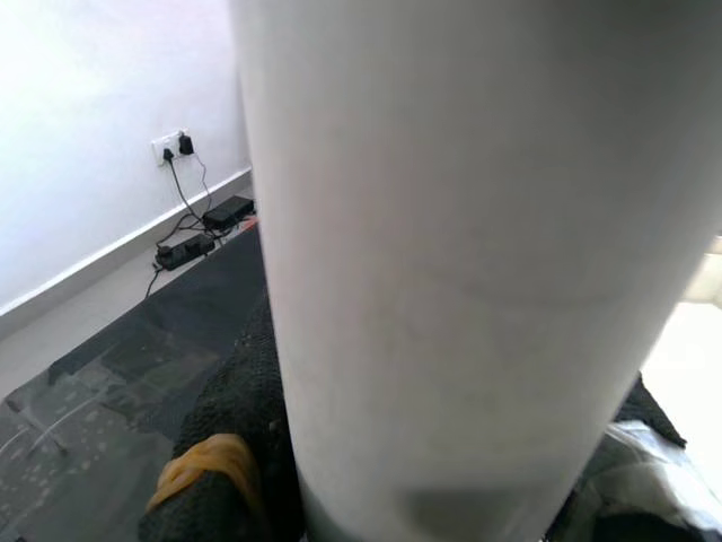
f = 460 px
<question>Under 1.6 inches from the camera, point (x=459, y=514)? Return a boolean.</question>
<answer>false</answer>
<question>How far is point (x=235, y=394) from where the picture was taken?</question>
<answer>2.8 inches</answer>
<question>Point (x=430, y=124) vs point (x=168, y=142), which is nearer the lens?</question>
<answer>point (x=430, y=124)</answer>
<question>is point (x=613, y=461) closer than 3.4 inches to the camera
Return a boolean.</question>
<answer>true</answer>
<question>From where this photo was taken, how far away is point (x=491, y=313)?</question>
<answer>2.0 inches</answer>
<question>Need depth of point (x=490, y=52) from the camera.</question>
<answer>1.7 inches</answer>
